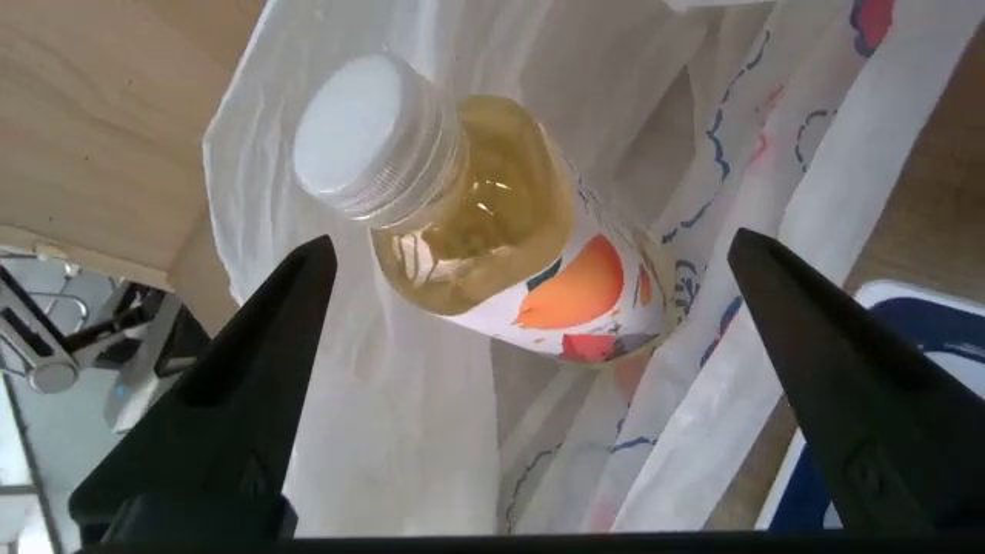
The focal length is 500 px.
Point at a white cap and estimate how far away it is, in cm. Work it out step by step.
Pixel: (377, 140)
Opposite edges: (336, 208), (418, 74)
Span in pixels = sqrt((418 - 336)^2 + (208 - 74)^2) = 157 px
Physical span ≈ 3.7 cm
Distance from the camera = focal length * physical span / span in pixels = 500 * 3.7 / 157 = 11.8 cm
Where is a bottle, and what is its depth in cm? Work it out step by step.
Pixel: (504, 251)
Opposite edges: (404, 296), (557, 149)
Span in pixels = sqrt((557 - 404)^2 + (296 - 149)^2) = 212 px
Physical span ≈ 6.2 cm
Distance from the camera = focal length * physical span / span in pixels = 500 * 6.2 / 212 = 14.6 cm
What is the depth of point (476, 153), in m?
0.138
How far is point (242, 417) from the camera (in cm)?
7.7
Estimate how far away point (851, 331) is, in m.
0.080
